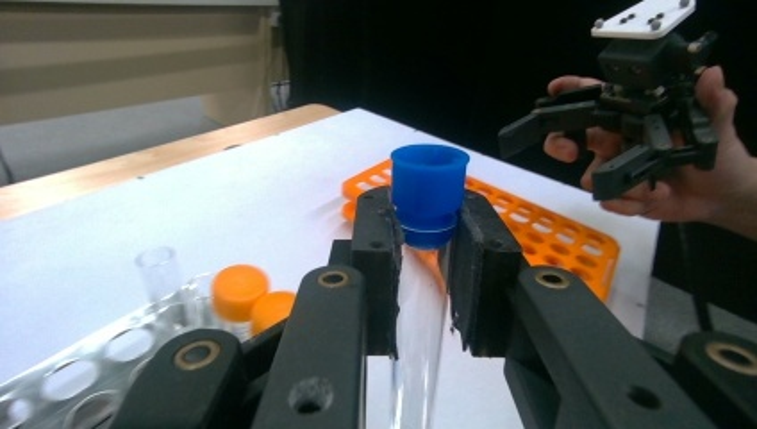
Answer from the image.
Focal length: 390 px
A vertical partition drawn in the image halfway between the orange-capped tube located at (272, 308) and the blue cap located at (443, 179) splits the picture in two. Which part holds the orange-capped tube located at (272, 308): right or left?
left

Suppose someone rolled the orange-capped tube located at (272, 308) directly at the blue cap located at (443, 179). Would it head toward the left or right of the photo?
right

If the robot turns its camera a little to the right, does the orange rack located at (561, 243) move toward the middle of the view?
yes

